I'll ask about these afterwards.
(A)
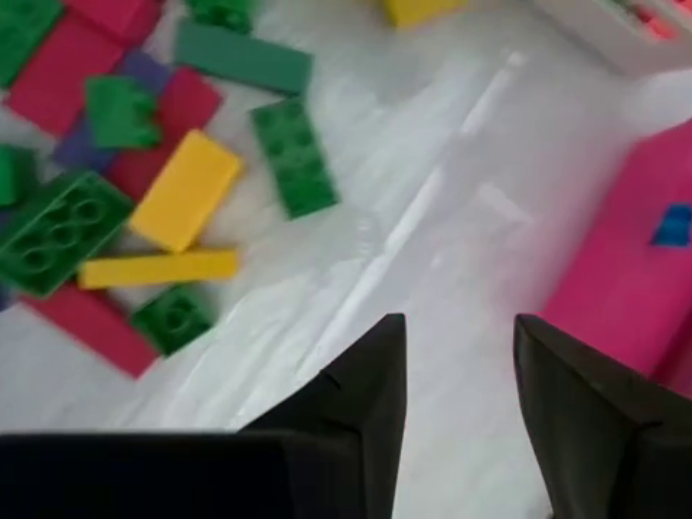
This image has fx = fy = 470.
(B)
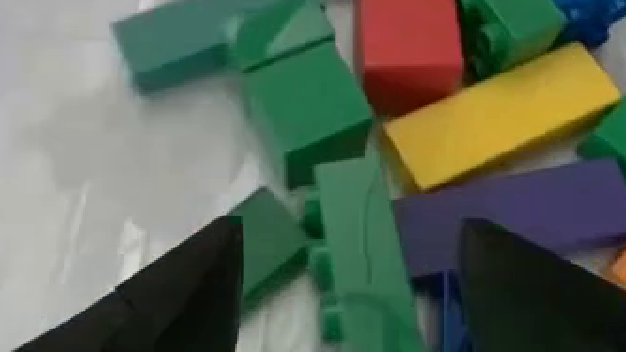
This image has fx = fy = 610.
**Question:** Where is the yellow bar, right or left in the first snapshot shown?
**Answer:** left

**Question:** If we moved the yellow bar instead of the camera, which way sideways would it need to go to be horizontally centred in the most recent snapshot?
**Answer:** left

